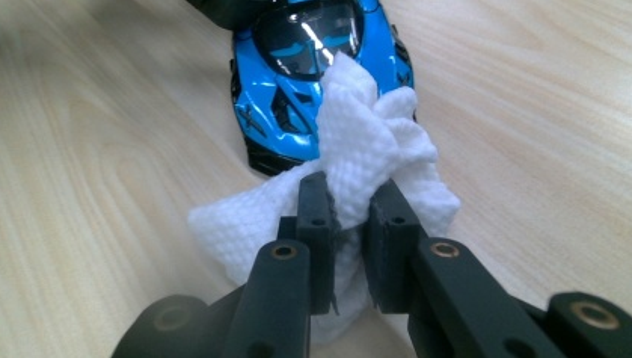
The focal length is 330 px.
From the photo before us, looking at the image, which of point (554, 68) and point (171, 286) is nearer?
point (171, 286)

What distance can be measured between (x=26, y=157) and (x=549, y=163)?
0.721 ft

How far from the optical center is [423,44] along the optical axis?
0.499 ft

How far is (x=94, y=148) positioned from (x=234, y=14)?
8.7 centimetres

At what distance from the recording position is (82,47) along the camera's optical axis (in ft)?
0.593

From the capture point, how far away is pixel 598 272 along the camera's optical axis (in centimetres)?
10.1

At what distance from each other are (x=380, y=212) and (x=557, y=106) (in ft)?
0.354

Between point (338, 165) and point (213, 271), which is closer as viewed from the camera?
point (338, 165)

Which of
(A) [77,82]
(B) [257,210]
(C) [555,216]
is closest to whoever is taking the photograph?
(B) [257,210]

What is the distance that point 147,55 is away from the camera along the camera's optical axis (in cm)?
17.1

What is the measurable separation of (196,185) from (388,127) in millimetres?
83

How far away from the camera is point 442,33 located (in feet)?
0.505

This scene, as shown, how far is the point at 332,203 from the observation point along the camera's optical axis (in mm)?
79

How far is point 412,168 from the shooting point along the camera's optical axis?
87 millimetres

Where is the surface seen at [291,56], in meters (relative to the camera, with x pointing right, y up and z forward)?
(-0.009, 0.046, 0.123)

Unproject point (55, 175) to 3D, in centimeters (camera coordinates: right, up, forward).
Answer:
(-11.4, 0.1, 14.2)

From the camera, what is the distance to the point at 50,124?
0.514 ft

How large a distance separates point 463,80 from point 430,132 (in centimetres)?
3.1

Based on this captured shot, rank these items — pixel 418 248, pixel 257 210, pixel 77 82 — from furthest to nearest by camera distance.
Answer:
pixel 77 82, pixel 257 210, pixel 418 248

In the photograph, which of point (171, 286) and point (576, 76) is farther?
point (576, 76)

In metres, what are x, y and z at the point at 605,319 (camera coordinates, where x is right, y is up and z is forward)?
(0.044, -0.021, 0.050)

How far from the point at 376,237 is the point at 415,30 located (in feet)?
0.412

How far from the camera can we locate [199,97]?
0.502 ft
